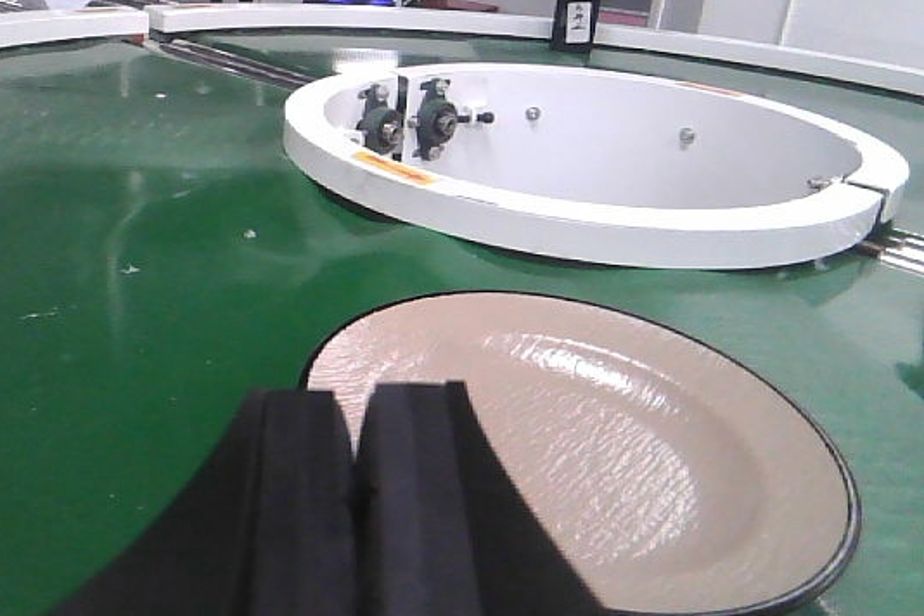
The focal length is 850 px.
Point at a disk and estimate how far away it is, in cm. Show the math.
Position in the image: (596, 447)
Endpoints: (402, 302), (825, 588)
Size in the image = sqrt((825 - 402)^2 + (588 - 302)^2) = 511 px
Actual size: about 21.6 cm
Distance from the camera = focal length * actual size / size in the image = 850 * 21.6 / 511 = 35.9 cm
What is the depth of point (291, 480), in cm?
9.6
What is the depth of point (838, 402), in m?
0.461
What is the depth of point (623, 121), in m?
1.122
